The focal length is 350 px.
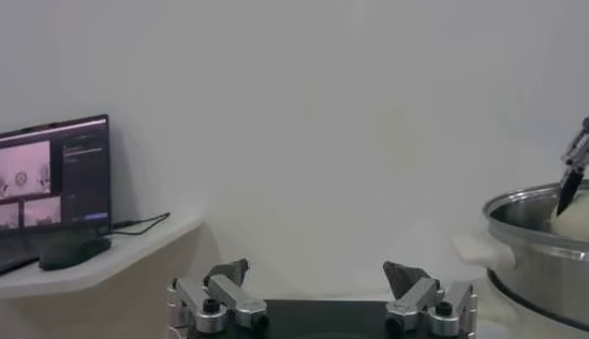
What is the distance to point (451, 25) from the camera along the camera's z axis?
2.227ft

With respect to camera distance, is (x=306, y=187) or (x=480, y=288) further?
(x=306, y=187)

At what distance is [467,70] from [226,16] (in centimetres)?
50.6

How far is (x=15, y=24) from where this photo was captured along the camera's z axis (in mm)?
872

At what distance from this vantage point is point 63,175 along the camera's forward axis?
818mm

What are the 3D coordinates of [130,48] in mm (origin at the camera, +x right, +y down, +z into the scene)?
(-374, -274, 818)

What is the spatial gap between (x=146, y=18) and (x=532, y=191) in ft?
2.688

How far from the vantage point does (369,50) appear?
2.341 feet

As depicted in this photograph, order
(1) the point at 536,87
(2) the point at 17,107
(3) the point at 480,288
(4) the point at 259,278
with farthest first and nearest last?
(2) the point at 17,107 → (4) the point at 259,278 → (1) the point at 536,87 → (3) the point at 480,288

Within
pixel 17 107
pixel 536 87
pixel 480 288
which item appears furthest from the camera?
pixel 17 107

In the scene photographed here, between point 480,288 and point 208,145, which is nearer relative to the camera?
point 480,288

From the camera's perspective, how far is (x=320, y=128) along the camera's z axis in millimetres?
742

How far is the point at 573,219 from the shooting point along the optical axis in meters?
0.388

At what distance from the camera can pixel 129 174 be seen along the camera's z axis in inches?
32.92

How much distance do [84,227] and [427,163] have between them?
2.462 feet

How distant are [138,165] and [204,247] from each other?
24.4 cm

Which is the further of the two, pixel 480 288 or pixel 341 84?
pixel 341 84

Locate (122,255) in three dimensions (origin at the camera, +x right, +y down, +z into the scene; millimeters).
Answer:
(-263, 132, 541)

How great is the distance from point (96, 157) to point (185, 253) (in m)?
0.296

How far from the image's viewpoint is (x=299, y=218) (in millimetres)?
759

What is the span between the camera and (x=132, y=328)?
2.819 ft

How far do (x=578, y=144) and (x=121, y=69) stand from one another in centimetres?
86.3

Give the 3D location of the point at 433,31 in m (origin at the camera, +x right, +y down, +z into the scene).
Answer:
(0.272, -0.268, 0.686)
